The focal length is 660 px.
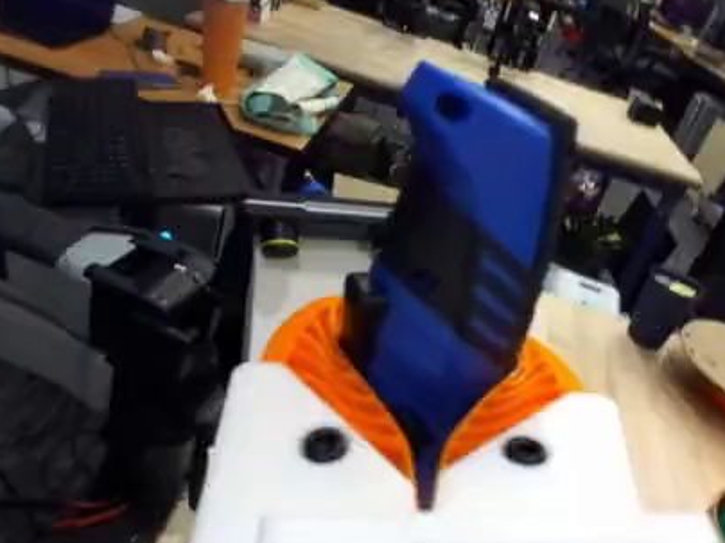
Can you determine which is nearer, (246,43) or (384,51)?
(246,43)

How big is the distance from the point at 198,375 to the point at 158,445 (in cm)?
7.4

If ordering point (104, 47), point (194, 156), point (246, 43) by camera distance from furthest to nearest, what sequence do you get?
point (246, 43), point (104, 47), point (194, 156)

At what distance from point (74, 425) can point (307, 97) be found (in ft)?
3.298

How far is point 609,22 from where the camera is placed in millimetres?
5570

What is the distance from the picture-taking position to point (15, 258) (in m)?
0.456

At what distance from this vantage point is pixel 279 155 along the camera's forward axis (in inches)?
62.29

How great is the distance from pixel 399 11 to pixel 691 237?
2104 millimetres

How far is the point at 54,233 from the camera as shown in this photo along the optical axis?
1.499ft

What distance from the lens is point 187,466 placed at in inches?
20.37

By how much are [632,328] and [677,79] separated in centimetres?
496.3

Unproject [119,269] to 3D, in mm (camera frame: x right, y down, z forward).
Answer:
(-160, -1, 445)

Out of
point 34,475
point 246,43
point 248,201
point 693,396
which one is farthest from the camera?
point 246,43

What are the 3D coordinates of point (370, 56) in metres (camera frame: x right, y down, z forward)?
(0.032, -0.791, 2.408)

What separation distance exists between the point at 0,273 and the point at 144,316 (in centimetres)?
11.5

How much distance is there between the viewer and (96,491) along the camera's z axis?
1.700 ft

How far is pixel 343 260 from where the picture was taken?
14.68 inches

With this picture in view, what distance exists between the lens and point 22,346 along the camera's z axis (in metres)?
0.490

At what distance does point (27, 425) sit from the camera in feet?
5.442

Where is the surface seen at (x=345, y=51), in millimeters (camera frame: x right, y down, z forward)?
(-59, -795, 2364)

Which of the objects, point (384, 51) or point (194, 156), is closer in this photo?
point (194, 156)

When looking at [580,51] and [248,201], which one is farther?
[580,51]

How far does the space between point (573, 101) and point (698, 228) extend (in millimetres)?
1781
